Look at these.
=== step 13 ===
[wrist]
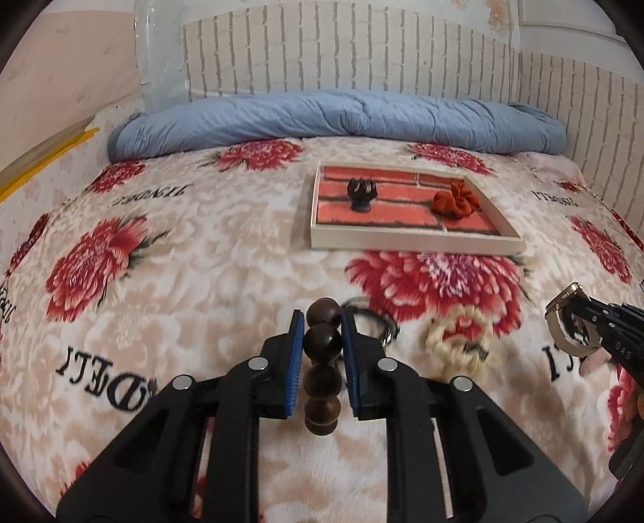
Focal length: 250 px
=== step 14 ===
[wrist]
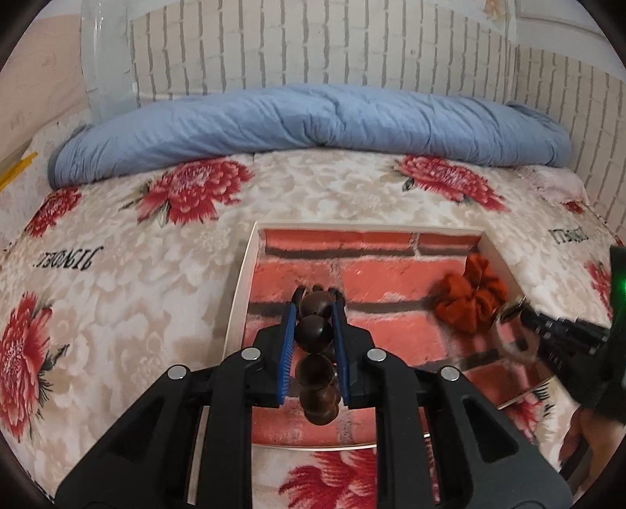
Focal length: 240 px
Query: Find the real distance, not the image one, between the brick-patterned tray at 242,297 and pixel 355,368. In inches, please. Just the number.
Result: 6.9
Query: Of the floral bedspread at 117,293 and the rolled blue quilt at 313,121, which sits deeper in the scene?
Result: rolled blue quilt
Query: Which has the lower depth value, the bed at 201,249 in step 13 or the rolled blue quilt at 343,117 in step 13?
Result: bed
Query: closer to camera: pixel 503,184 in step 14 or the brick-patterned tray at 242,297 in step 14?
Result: brick-patterned tray at 242,297 in step 14
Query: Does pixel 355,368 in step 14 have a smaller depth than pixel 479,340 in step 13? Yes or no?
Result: yes
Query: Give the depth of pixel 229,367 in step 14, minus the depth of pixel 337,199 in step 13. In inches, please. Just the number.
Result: -14.0
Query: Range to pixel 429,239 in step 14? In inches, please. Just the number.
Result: 12.1
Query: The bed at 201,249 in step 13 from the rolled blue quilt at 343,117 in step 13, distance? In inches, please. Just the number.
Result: 25.0
